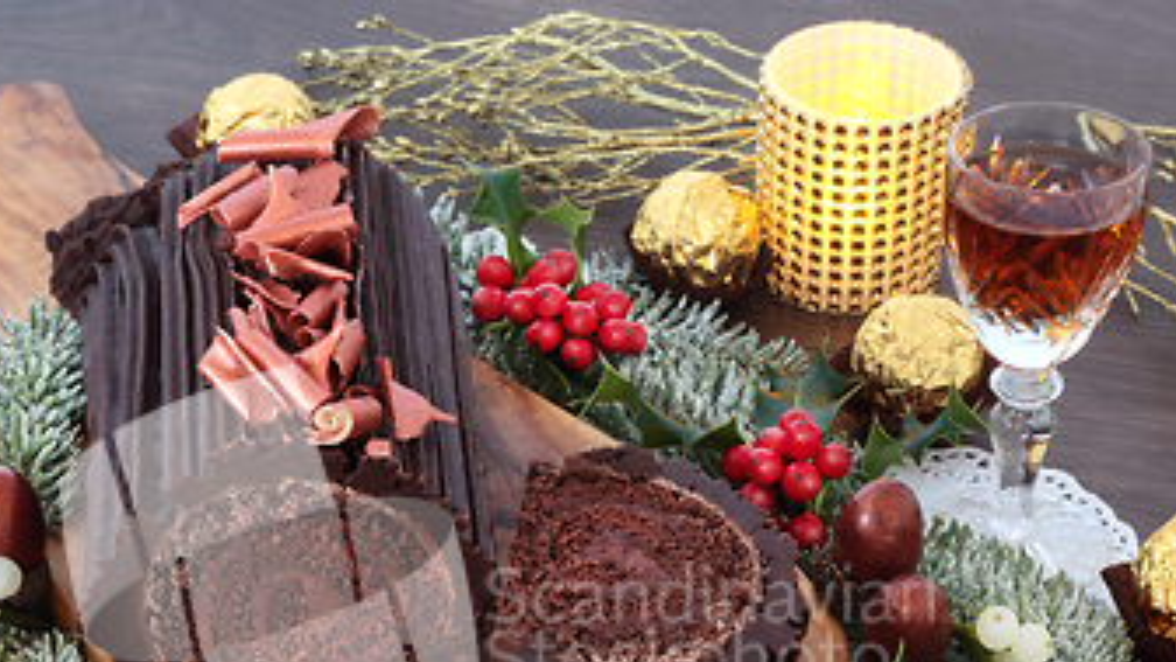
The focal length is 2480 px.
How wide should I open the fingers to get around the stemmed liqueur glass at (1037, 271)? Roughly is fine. roughly 4 cm
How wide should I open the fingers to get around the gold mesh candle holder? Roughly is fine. roughly 5 cm
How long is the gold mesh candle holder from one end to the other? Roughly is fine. roughly 7 cm
